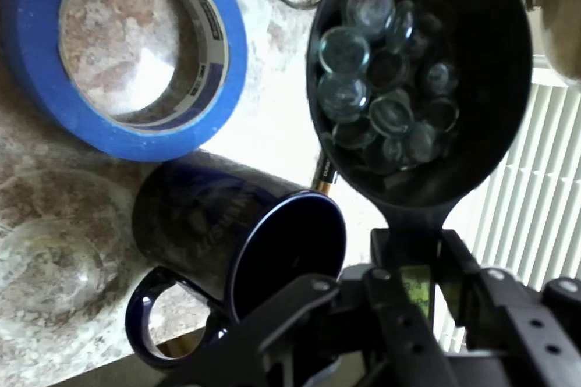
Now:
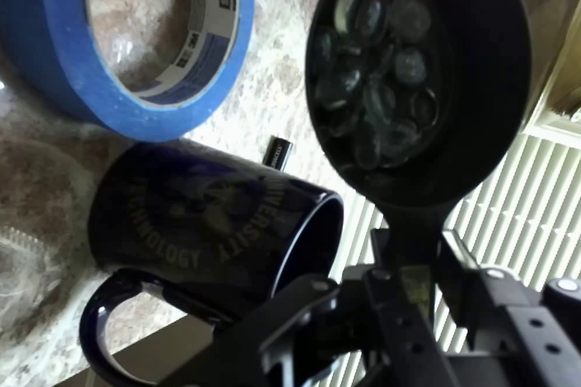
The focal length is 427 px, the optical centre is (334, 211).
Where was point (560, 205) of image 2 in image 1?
out of view
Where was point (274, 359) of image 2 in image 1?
on the gripper
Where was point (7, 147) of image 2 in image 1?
[52, 176]
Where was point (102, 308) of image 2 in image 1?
[146, 298]
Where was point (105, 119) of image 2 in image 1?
[104, 149]
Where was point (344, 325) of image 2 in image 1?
on the gripper
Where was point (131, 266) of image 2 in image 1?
[159, 262]
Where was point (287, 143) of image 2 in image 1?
hidden
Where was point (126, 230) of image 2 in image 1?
[149, 233]
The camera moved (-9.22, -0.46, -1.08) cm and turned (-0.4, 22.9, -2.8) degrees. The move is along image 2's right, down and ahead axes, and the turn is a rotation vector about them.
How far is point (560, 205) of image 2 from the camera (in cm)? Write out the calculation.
Match in image 1: out of view, so can't triangulate
Depth ≈ 61.4 cm
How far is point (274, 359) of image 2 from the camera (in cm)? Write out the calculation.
Match in image 1: it moves with the camera, so can't triangulate
Depth ≈ 9.6 cm
